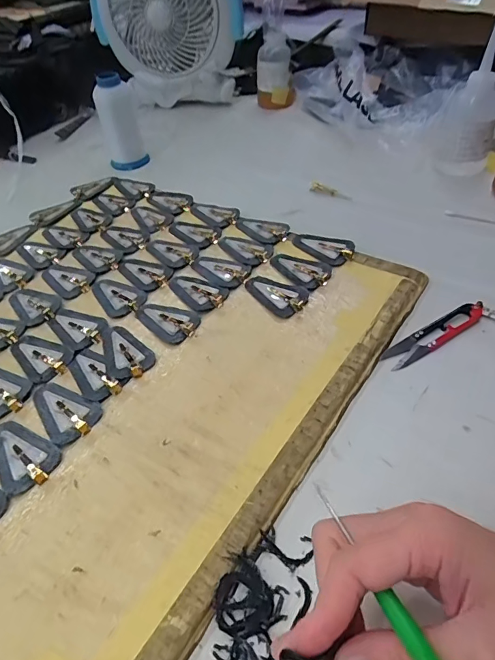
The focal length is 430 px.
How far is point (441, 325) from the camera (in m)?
0.368
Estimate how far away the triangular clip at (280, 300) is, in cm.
41.6
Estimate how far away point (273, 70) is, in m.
0.729
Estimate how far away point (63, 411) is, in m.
0.338
